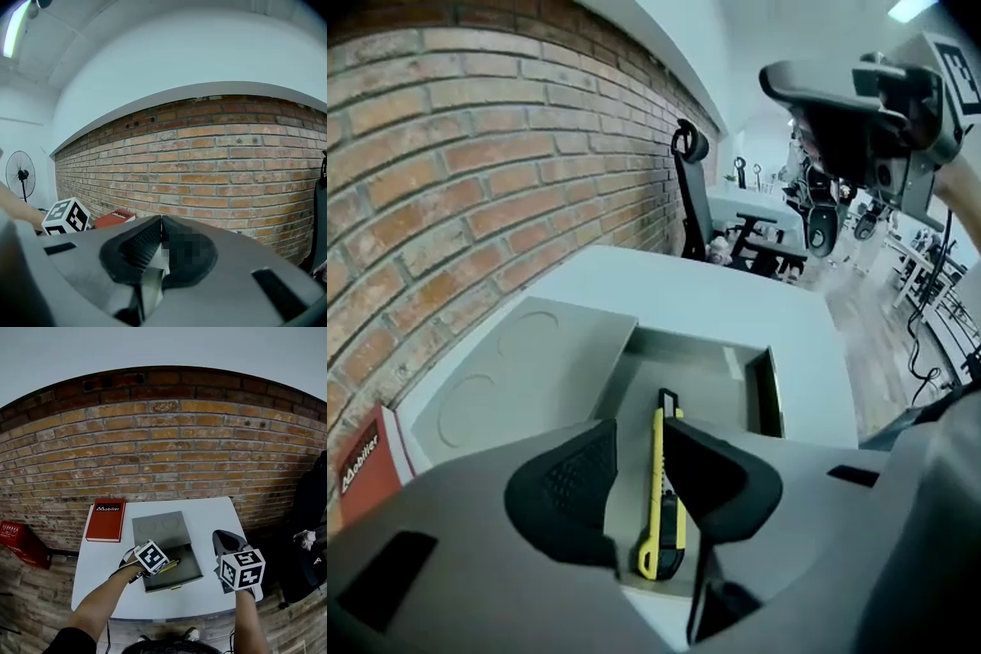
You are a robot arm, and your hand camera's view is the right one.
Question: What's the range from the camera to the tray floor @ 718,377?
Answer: About 21.8 cm

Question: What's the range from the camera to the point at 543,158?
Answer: About 27.9 cm

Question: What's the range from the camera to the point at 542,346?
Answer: About 18.6 cm

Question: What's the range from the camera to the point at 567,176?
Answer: About 35.0 cm

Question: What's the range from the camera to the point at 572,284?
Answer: About 36.0 cm

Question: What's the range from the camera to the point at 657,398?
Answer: About 19.9 cm

